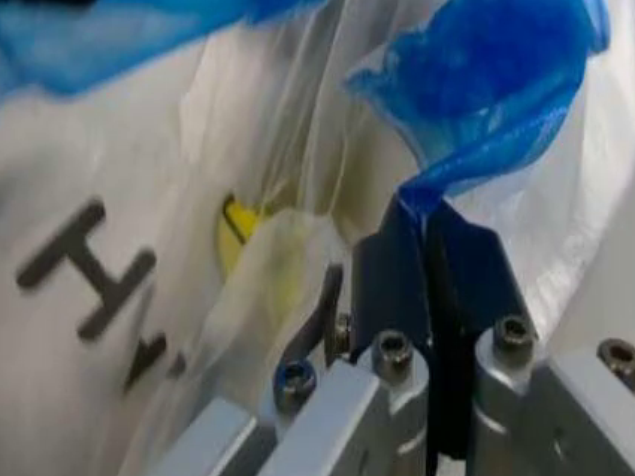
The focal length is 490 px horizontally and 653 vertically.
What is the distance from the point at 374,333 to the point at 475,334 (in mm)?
20

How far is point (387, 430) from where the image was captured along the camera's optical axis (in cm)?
8.2

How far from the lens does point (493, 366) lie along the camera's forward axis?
85 mm

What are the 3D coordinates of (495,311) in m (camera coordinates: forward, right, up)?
(0.096, 0.036, -0.011)

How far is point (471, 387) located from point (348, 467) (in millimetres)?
35

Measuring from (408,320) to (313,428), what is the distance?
0.109 ft

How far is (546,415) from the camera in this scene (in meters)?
0.077

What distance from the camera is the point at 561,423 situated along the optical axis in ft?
0.238

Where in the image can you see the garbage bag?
[250, 139]

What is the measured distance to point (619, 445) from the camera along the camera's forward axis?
61mm

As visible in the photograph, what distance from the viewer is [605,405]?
0.218 feet

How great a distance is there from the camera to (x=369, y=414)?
0.246 ft

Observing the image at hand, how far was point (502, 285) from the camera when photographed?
0.102m

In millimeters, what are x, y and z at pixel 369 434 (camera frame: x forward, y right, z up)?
(76, 8, -23)
